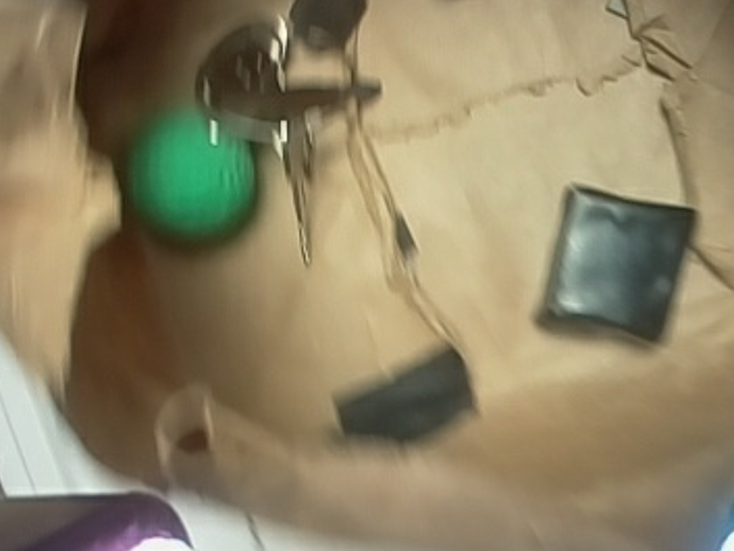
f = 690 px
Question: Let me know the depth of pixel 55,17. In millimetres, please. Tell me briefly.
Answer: Looks like 162 mm.

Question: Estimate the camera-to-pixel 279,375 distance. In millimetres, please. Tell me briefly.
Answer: Pixel 279,375 sits about 249 mm away.

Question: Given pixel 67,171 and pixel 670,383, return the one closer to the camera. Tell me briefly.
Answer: That's pixel 67,171.

